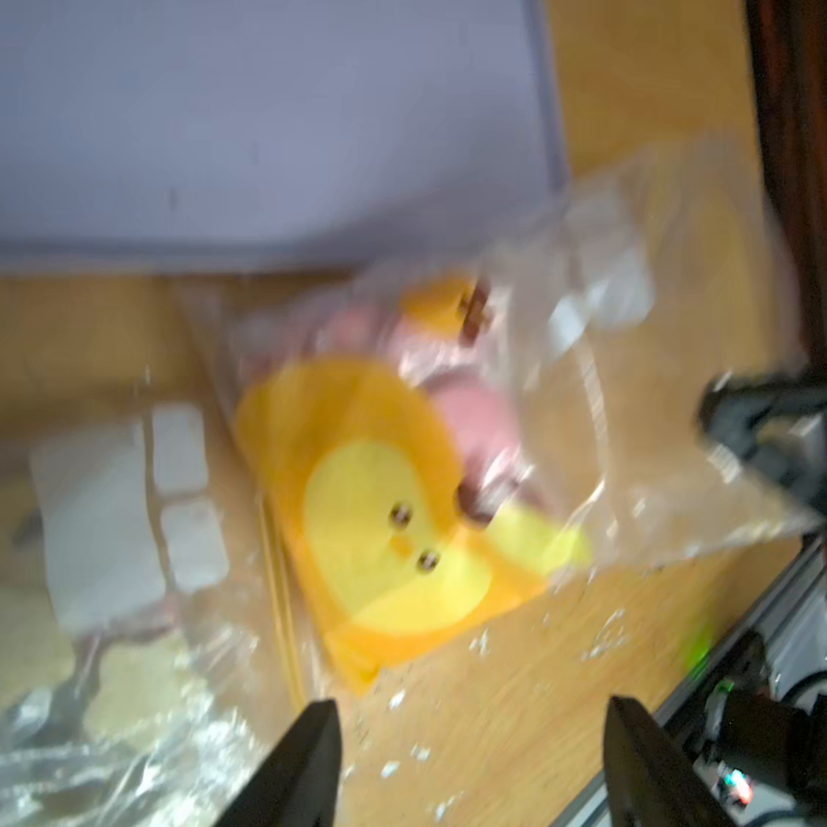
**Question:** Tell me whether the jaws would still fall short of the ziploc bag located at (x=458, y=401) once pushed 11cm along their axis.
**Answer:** No.

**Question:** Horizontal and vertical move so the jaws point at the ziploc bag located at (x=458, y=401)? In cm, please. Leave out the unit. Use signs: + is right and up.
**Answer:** (-0.2, 2.7)

